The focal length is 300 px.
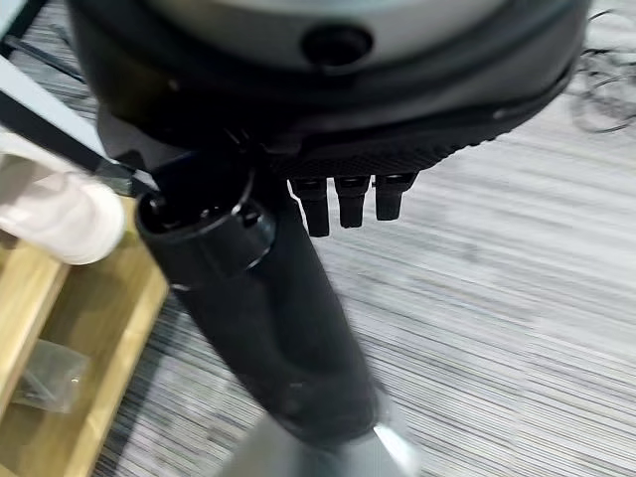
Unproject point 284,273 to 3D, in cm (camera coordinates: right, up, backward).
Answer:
(-0.7, -0.5, -6.5)

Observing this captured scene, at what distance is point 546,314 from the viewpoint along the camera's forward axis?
46.8 cm

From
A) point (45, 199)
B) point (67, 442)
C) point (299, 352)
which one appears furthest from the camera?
point (67, 442)

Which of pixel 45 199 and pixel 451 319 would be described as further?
pixel 451 319

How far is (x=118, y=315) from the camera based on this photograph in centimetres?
47.7

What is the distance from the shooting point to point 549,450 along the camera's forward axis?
421mm

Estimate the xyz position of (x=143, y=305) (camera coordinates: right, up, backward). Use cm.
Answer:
(-27.4, -8.9, -47.8)

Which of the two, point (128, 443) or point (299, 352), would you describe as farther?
point (128, 443)

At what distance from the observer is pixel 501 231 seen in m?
0.51

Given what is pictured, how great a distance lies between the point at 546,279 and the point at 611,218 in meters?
0.15

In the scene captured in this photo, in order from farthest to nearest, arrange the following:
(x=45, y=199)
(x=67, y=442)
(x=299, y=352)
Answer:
(x=67, y=442) > (x=45, y=199) > (x=299, y=352)

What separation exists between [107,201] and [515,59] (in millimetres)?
368

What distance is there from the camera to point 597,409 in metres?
0.42

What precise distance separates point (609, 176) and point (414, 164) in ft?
2.14

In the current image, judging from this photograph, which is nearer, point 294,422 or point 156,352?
point 294,422

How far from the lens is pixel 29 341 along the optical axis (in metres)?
0.32

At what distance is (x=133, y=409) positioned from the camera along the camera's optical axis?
1.753 ft

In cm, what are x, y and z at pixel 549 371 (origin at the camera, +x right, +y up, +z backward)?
(34.4, -18.1, -44.7)

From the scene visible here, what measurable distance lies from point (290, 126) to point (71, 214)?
1.198ft

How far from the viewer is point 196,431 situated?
0.51 metres

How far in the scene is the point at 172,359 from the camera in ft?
1.80

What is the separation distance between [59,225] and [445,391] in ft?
1.78

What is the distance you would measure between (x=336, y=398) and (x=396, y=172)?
6.1 cm
